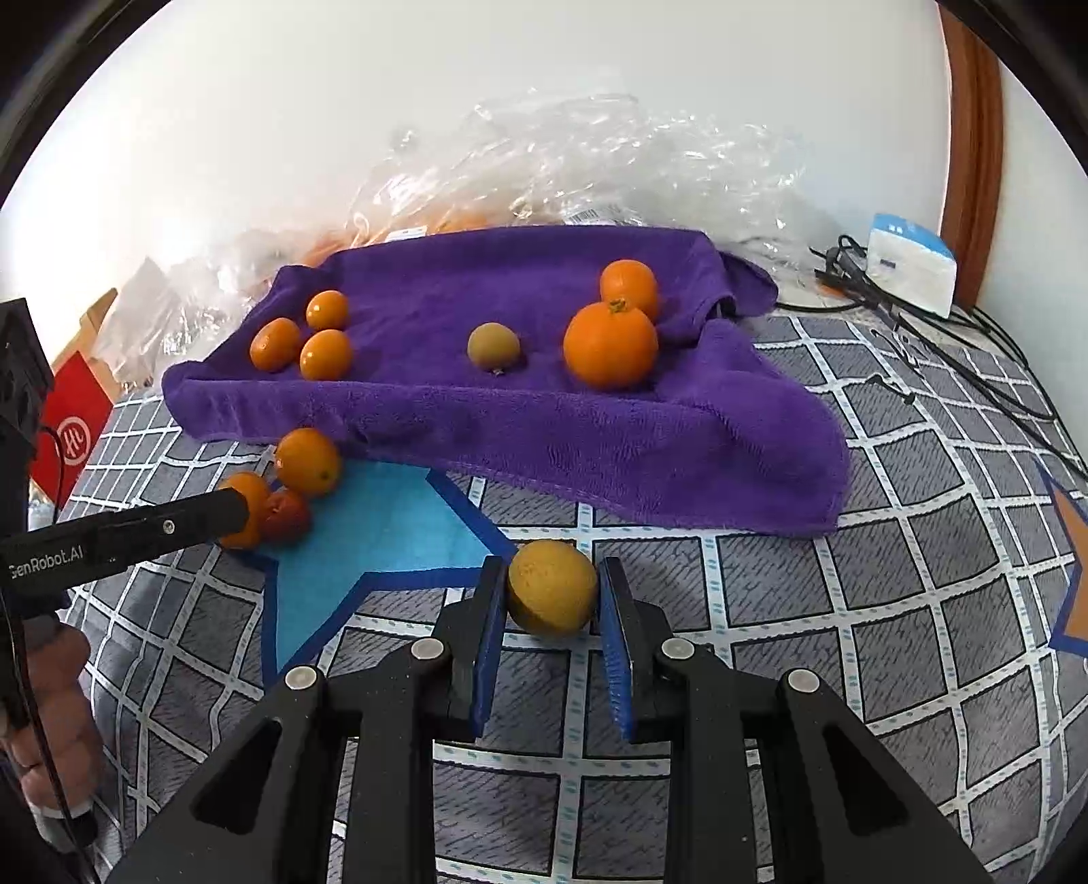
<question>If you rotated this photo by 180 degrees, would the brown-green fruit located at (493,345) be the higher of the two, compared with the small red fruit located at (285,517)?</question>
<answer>no</answer>
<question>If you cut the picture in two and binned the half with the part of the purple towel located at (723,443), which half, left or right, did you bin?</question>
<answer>right</answer>
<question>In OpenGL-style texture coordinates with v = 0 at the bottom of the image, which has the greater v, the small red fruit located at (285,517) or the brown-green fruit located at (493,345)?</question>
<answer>the brown-green fruit</answer>
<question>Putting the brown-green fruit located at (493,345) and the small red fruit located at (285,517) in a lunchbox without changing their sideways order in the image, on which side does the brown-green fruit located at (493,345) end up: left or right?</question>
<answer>right</answer>
